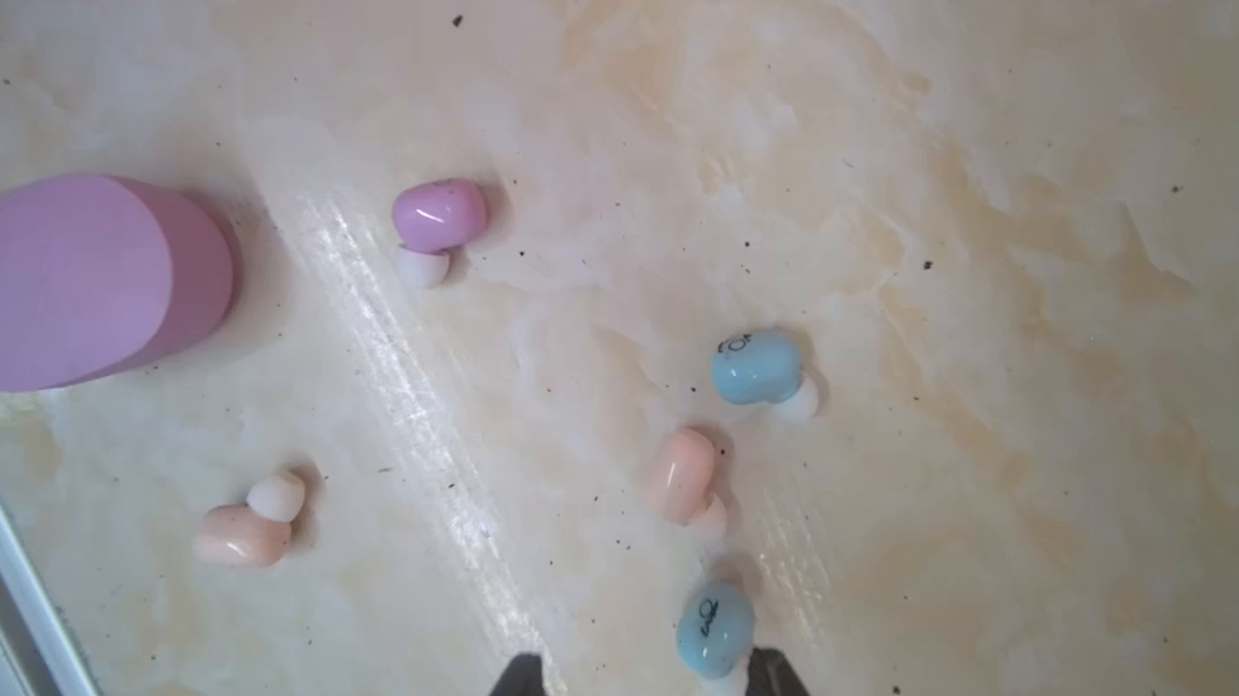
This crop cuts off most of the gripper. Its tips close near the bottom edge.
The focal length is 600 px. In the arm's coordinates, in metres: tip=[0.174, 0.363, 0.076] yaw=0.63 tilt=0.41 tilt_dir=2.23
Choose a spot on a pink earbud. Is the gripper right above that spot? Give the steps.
Pink earbud: pixel (682, 472)
Where the gripper would land: (646, 542)
Error right in the picture ≈ 0.009 m
Error up in the picture ≈ 0.019 m
Picture right, in the arm's axes = (cos(yaw), sin(yaw)) = (cos(0.63), sin(0.63)) = (0.808, 0.589)
Picture up, in the arm's axes = (-sin(yaw), cos(yaw)) = (-0.589, 0.808)
Move = error right · picture right + error up · picture up = 0.009 · (0.808, 0.589) + 0.019 · (-0.589, 0.808) = (-0.004, 0.021) m
Target = tip + move = (0.174, 0.363) + (-0.004, 0.021) = (0.170, 0.384) m
Length of the move = √((-0.004)² + 0.021²) = 0.021 m
Lined up (within 0.02 m)? 0.021 ≥ 0.02, so no
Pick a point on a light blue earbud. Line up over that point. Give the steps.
Light blue earbud: pixel (713, 629)
Where the gripper would land: (646, 542)
Error right in the picture ≈ 0.017 m
Error up in the picture ≈ -0.016 m
Picture right, in the arm's axes = (cos(yaw), sin(yaw)) = (cos(0.63), sin(0.63)) = (0.808, 0.589)
Picture up, in the arm's axes = (-sin(yaw), cos(yaw)) = (-0.589, 0.808)
Move = error right · picture right + error up · picture up = 0.017 · (0.808, 0.589) + (-0.016) · (-0.589, 0.808) = (0.023, -0.003) m
Target = tip + move = (0.174, 0.363) + (0.023, -0.003) = (0.197, 0.360) m
Length of the move = √(0.023² + (-0.003)²) = 0.023 m
Lined up to begin with (within 0.02 m)? 0.023 ≥ 0.02, so no
